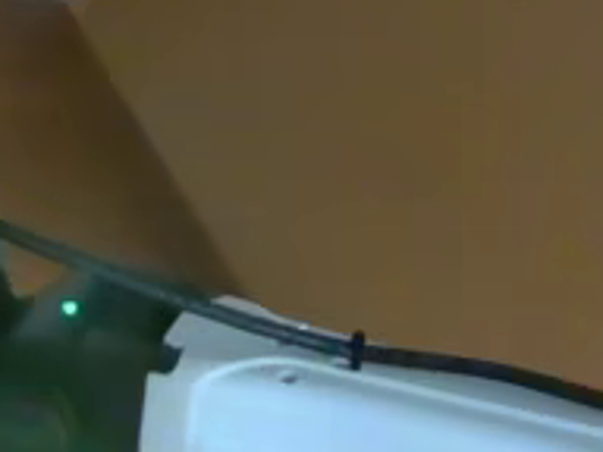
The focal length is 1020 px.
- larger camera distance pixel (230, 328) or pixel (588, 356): pixel (588, 356)
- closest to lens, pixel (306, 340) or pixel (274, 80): pixel (306, 340)
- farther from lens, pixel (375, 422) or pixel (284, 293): pixel (284, 293)
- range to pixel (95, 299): 36.2 centimeters
